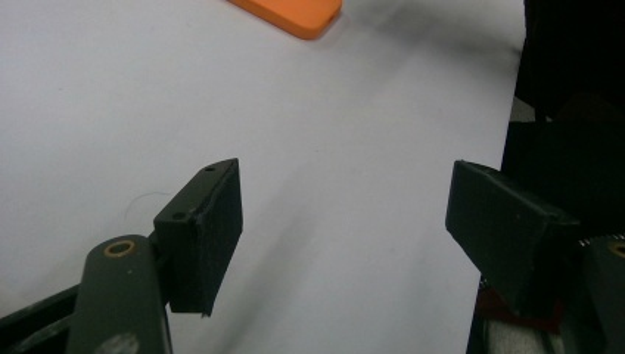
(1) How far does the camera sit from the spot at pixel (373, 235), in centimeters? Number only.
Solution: 17.7
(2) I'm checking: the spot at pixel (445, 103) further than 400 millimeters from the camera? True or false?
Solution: False
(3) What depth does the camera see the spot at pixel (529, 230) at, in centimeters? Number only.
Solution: 7.0
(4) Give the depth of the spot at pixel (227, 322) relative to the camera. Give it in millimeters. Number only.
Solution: 134
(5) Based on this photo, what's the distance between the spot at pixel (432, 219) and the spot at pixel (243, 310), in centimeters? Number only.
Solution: 12.1
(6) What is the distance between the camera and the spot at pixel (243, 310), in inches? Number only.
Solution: 5.4
